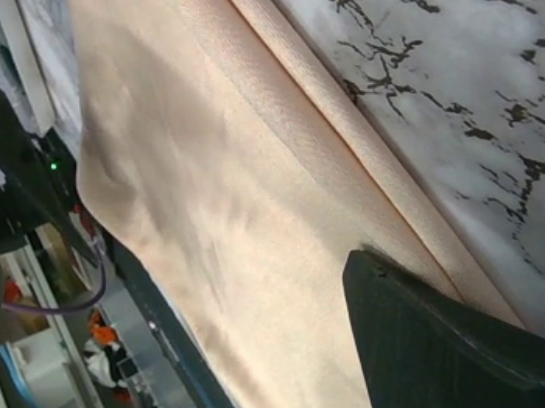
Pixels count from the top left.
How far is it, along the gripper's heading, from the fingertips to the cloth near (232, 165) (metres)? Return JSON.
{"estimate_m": 0.052}
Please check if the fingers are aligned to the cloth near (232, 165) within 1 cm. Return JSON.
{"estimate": false}
